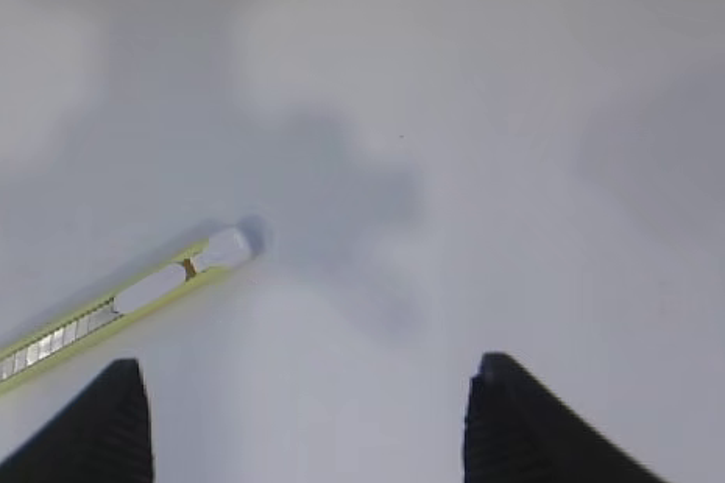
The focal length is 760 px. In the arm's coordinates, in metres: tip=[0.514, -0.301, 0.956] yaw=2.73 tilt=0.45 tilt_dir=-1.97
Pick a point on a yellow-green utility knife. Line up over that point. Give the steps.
Yellow-green utility knife: pixel (64, 337)
Going straight down, the gripper lands at: (298, 292)
Offset right in the image ≈ -0.084 m
Offset up in the image ≈ -0.014 m
Image right, in the arm's axes = (cos(yaw), sin(yaw)) = (cos(2.73), sin(2.73)) = (-0.916, 0.400)
Image up, in the arm's axes = (-sin(yaw), cos(yaw)) = (-0.400, -0.916)
Move = offset right × image right + offset up × image up = -0.084 × (-0.916, 0.400) + (-0.014) × (-0.400, -0.916) = (0.083, -0.021) m
Target = tip + move = (0.514, -0.301) + (0.083, -0.021) = (0.597, -0.322) m
Distance to move = √(0.083² + (-0.021)²) = 0.086 m
Lined up already (within 0.02 m)? 0.086 ≥ 0.02, so no
